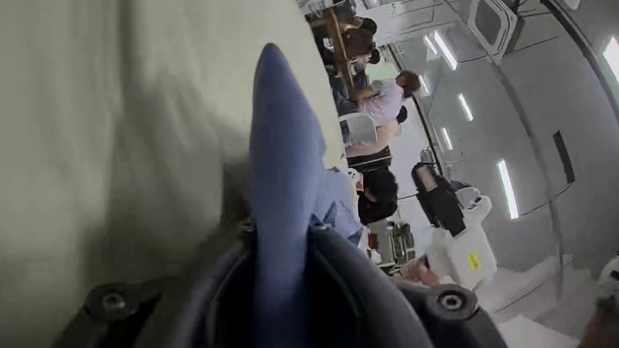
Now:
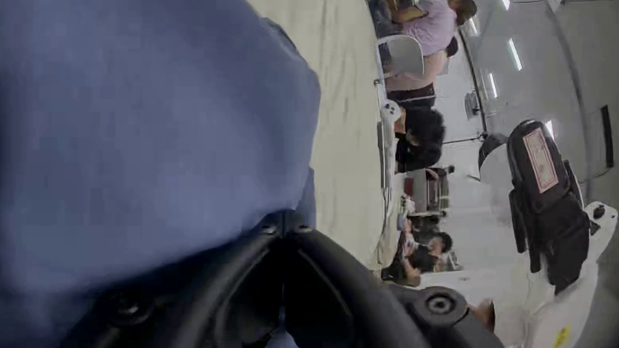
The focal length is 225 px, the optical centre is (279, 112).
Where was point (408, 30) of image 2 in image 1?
[363, 107]
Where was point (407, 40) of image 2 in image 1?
[362, 116]
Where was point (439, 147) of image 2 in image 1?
[396, 201]
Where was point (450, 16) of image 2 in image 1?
[397, 93]
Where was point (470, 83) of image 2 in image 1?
[425, 140]
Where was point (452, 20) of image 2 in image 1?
[399, 96]
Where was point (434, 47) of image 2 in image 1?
[385, 119]
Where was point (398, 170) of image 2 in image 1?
[361, 223]
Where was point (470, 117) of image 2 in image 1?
hidden
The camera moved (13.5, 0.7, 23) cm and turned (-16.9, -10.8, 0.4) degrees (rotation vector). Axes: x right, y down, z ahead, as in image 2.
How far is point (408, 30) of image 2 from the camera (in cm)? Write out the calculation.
Same point in image 1: (363, 107)
Lens distortion: too large to triangulate
Depth: about 119.4 cm
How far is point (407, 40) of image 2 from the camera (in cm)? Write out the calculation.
Same point in image 1: (362, 116)
Lens distortion: too large to triangulate
Depth: about 107.9 cm
